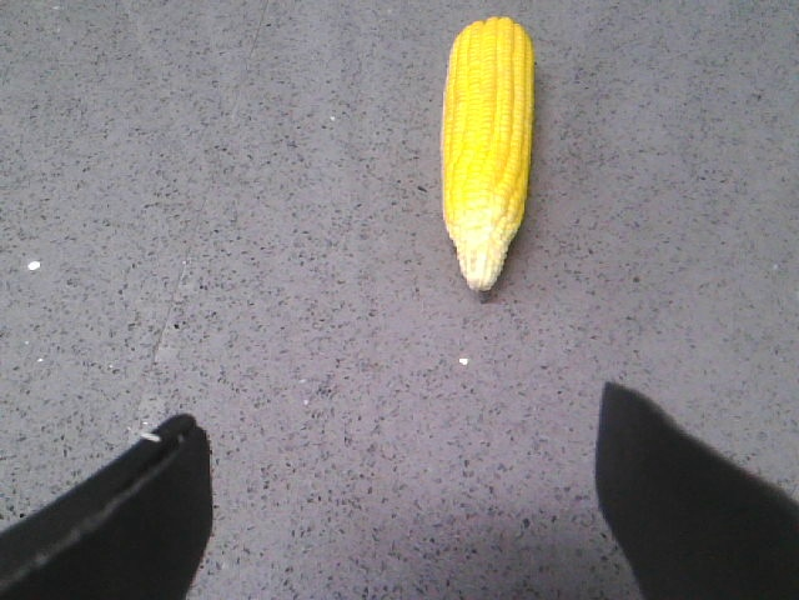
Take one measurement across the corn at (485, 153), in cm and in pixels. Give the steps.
Physical span ≈ 4.5 cm
Edges: (443, 153), (530, 155)
Apparent span = √((530 - 443)² + (155 - 153)²) = 87 px
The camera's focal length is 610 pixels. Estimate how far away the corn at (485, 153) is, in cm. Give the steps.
Distance = focal length · physical span / apparent span = 610 · 4.5 / 87 = 31.6 cm
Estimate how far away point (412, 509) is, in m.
0.25
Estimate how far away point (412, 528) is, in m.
0.25
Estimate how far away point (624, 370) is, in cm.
28.8
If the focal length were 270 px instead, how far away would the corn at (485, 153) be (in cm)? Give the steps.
Distance = focal length · physical span / apparent span = 270 · 4.5 / 87 = 14.0 cm
